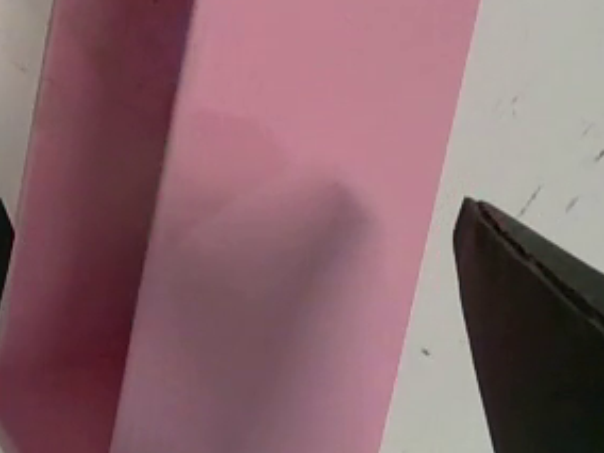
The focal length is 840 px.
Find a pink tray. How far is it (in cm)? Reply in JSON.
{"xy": [288, 94], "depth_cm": 15.9}
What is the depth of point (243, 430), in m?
0.169
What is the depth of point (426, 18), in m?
0.174
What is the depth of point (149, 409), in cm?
15.6
